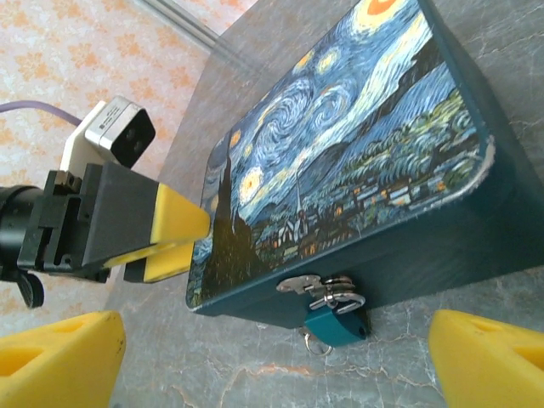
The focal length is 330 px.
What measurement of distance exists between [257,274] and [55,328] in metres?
0.081

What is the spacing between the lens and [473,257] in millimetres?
124

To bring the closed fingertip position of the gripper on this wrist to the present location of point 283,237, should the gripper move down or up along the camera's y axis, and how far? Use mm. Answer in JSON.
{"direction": "up", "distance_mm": 19}

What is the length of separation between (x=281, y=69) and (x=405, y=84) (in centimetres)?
31.1

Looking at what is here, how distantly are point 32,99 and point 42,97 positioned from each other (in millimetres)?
17

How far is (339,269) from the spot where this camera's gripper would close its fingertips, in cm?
4.5

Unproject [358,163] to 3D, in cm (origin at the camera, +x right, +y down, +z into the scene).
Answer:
(3.1, -1.4, 12.4)

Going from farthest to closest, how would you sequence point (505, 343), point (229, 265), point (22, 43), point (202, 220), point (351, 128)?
1. point (22, 43)
2. point (202, 220)
3. point (229, 265)
4. point (351, 128)
5. point (505, 343)

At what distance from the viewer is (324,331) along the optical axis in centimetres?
17.3

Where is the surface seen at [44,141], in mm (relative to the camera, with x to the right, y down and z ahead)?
(-445, -115, 635)

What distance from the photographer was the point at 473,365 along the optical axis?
75mm

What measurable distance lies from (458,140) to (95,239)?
17.1cm

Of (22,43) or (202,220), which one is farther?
(22,43)

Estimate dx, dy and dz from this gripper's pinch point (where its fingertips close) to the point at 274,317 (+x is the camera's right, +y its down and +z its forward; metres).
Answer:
(-0.001, 0.030, 0.094)

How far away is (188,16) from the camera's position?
0.757 metres

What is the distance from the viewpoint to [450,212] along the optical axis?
94mm

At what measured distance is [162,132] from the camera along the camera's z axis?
2.496 feet

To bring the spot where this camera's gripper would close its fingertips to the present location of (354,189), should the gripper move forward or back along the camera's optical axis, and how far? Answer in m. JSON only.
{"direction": "forward", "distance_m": 0.027}

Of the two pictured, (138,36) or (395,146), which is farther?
(138,36)

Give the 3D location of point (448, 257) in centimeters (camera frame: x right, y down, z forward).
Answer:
(6.5, 2.1, 12.5)

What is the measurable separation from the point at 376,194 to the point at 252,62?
44.8cm

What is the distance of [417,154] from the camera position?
0.341 feet

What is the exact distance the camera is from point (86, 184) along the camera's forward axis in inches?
7.32

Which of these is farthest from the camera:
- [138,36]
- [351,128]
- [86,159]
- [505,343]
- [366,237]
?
[138,36]

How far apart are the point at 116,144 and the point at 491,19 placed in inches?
9.89

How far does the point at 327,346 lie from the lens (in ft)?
0.643
